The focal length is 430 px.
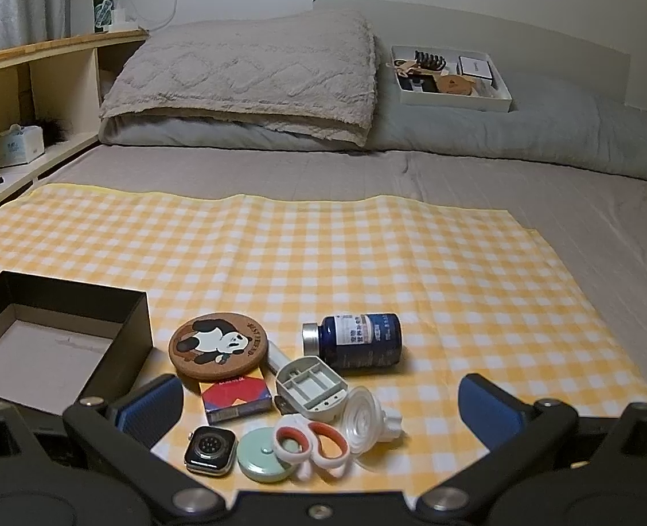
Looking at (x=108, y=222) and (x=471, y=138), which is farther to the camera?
(x=471, y=138)

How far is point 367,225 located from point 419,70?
0.70m

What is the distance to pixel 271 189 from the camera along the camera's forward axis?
83.6 cm

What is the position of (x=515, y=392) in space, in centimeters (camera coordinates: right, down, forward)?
(19.2, 12.9, 38.4)

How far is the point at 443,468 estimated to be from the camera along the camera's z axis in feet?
1.03

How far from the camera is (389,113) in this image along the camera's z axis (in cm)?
105.7

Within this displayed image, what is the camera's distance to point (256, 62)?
0.99 meters

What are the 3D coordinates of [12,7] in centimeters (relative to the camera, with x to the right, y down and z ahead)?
(-94.6, -78.4, 86.2)

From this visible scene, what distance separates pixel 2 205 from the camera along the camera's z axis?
2.185 feet

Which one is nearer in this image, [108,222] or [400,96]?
[108,222]

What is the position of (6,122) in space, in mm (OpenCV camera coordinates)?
(-910, -409, 930)

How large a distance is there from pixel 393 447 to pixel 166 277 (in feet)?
1.25

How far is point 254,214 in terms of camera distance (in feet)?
2.38

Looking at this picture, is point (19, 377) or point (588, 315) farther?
point (588, 315)

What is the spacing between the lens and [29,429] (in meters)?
0.07

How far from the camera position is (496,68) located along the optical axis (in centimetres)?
119.1

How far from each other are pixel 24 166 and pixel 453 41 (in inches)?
51.55

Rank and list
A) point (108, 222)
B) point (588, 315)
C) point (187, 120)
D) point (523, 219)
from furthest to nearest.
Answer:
point (187, 120)
point (523, 219)
point (108, 222)
point (588, 315)

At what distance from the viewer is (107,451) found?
2.64 inches

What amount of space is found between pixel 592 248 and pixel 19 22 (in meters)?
1.61

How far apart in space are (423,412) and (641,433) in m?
0.31

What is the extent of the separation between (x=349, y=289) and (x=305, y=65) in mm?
690

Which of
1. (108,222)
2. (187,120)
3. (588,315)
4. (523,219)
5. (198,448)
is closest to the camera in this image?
(198,448)
